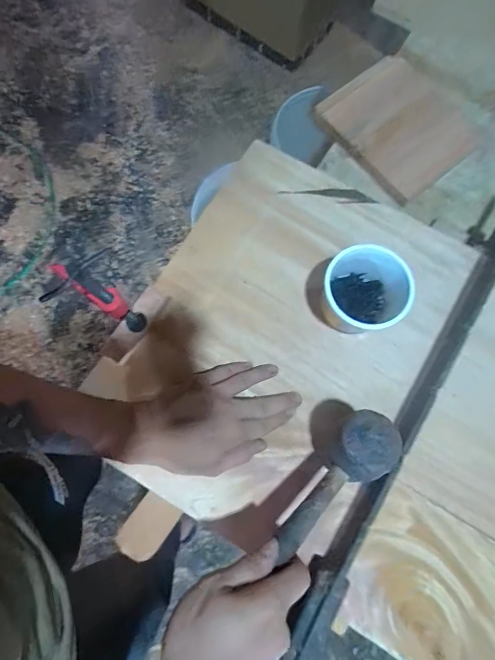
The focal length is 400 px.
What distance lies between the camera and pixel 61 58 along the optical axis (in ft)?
5.166

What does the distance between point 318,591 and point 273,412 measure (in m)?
0.180

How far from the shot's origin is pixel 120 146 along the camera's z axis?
147.4 centimetres

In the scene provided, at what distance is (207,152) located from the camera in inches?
59.48

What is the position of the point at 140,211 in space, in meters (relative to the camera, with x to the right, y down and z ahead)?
(-0.389, -0.432, 1.447)

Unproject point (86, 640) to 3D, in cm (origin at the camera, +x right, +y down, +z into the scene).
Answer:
(-21.6, 41.6, 53.2)

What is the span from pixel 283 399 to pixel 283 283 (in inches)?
5.88

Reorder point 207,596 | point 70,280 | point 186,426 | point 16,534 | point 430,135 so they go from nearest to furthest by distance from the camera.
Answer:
point 207,596 < point 186,426 < point 16,534 < point 430,135 < point 70,280

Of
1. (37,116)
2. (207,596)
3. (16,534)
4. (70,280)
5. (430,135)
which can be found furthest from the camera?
(37,116)

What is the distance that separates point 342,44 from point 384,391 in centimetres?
155.4

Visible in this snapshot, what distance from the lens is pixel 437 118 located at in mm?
626

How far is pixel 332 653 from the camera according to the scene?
3.718 ft

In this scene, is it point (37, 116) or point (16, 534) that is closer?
point (16, 534)

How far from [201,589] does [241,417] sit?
16.2cm

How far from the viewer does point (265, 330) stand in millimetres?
495

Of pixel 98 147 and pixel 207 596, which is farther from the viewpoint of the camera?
pixel 98 147

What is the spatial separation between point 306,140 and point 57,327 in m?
1.003

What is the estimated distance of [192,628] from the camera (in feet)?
0.947

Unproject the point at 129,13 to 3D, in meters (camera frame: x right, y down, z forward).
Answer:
(-0.469, -1.259, 1.579)

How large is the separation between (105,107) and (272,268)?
4.637 feet

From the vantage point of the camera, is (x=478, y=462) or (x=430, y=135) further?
(x=430, y=135)

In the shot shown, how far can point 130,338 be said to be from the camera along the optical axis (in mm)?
475

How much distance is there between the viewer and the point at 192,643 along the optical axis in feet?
0.924
